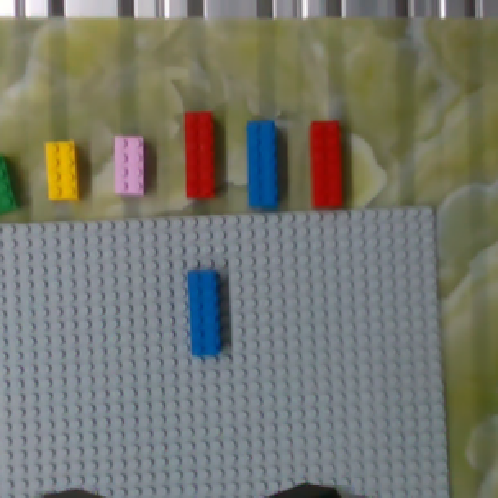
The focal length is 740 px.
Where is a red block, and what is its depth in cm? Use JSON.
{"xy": [326, 156], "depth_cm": 40.9}
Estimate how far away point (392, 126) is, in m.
0.418
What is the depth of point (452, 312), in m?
0.419
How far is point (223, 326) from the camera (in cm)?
41.5
